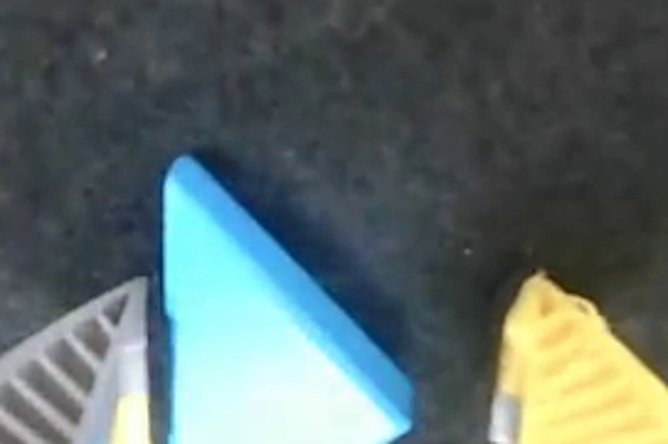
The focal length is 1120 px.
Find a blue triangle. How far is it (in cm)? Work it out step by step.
Pixel: (287, 393)
Edge pixels: (174, 370), (396, 368)
Span in pixels = √((396 - 174)² + (370 - 368)²) = 222 px
Real span ≈ 2.2 cm
Depth = focal length · real span / span in pixels = 1120 · 2.2 / 222 = 11.1 cm
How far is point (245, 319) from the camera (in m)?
0.106
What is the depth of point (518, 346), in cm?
10.7
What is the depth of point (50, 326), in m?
0.113
